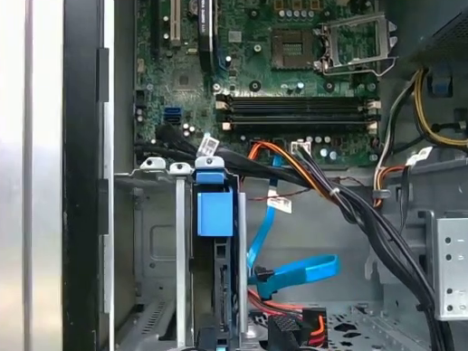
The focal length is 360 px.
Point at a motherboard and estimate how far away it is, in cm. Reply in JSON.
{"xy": [251, 57], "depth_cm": 36.2}
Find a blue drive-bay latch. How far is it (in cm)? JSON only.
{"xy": [317, 268], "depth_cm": 18.4}
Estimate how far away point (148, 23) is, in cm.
36.1
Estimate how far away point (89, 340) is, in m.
0.196
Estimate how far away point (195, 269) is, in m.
0.220
